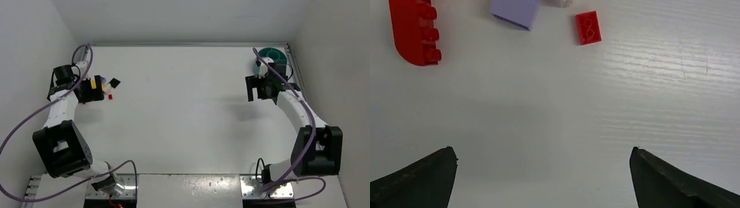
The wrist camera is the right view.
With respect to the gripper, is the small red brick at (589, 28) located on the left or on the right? right
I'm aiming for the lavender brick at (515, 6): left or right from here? left
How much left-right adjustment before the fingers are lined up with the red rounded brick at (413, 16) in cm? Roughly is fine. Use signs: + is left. 9
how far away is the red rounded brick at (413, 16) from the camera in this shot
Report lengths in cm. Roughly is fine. 21
